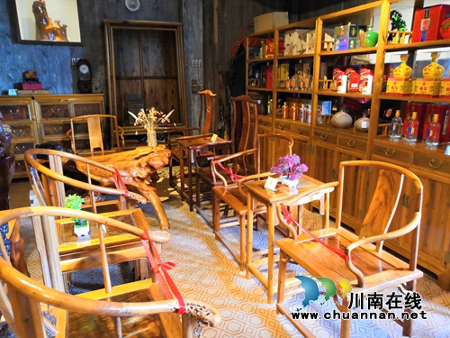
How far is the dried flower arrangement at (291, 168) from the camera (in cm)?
244.8
